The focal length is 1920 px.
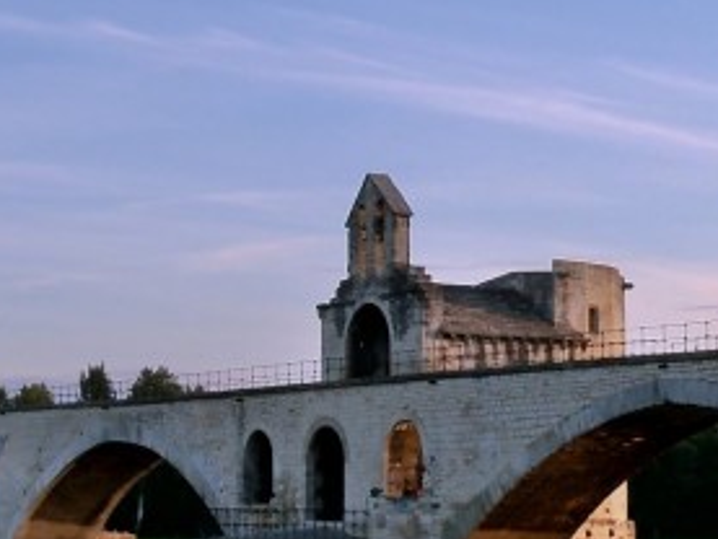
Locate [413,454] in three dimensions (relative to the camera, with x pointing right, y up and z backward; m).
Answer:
(1.30, -4.46, -46.27)

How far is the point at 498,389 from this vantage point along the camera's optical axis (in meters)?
42.3

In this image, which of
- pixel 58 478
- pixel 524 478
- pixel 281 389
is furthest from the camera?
pixel 58 478

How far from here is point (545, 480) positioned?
4243cm

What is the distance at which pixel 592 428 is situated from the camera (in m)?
39.8

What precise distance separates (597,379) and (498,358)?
1035 centimetres

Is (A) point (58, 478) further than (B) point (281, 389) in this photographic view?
Yes

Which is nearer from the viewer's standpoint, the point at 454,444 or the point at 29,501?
the point at 454,444

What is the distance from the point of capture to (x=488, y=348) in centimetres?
5003

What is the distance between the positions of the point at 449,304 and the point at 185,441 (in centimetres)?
944

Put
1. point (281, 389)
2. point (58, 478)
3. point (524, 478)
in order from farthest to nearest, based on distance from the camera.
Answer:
point (58, 478) → point (281, 389) → point (524, 478)

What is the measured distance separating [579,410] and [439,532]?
203 inches

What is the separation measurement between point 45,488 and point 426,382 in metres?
21.8

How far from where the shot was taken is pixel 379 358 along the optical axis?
168 ft

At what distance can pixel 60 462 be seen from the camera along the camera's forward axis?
2411 inches

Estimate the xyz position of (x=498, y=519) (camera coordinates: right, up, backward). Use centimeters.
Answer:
(312, -561, -4329)

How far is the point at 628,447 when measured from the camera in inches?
1652

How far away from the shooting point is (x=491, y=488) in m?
42.2

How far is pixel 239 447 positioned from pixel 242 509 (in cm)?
183

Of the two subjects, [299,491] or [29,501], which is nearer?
[299,491]

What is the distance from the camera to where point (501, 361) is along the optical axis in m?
50.3

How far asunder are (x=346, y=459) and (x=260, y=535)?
280 centimetres

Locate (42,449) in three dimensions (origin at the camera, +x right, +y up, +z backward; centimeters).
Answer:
(-1046, -596, -6275)
